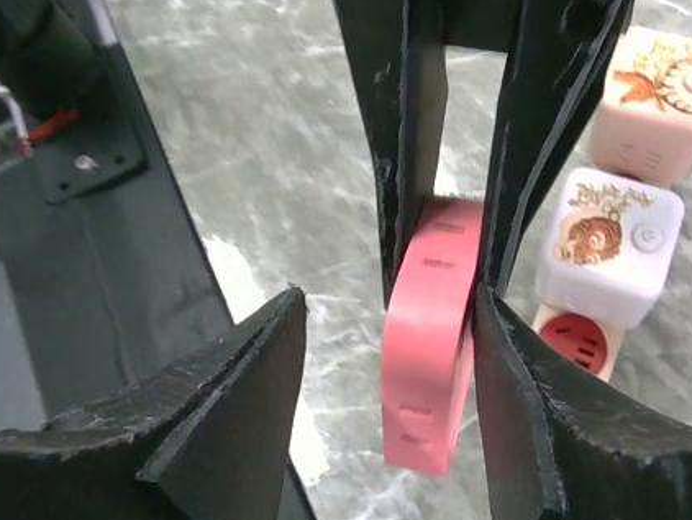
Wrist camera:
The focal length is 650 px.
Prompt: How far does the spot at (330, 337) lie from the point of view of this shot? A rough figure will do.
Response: 39 cm

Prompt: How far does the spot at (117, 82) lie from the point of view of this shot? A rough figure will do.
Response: 48 cm

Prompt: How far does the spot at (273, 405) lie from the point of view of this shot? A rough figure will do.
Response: 12 cm

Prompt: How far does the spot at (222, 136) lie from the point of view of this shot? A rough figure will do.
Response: 45 cm

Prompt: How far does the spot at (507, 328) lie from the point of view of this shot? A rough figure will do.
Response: 12 cm

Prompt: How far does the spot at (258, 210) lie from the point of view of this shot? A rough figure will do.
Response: 43 cm

